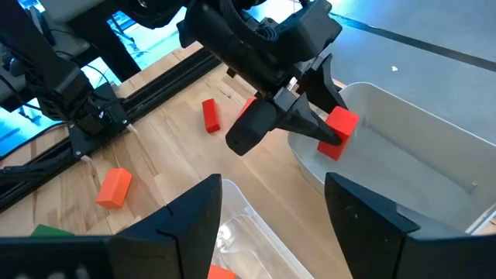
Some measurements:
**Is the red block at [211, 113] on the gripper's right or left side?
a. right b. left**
b

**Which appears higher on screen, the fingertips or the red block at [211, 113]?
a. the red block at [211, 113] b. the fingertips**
a

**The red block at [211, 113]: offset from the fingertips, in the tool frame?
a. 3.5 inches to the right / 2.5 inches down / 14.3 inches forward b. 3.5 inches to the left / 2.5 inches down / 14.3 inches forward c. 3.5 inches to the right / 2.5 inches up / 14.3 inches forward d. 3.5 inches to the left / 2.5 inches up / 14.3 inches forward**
b

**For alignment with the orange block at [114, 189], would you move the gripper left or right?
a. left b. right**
a

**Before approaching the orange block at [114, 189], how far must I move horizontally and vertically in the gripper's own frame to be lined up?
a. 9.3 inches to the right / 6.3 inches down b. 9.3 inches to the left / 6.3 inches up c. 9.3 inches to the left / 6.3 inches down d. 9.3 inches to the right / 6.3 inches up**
c

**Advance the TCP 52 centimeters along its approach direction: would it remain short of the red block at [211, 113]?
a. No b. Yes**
a

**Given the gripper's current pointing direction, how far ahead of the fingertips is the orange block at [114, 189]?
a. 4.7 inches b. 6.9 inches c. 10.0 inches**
c

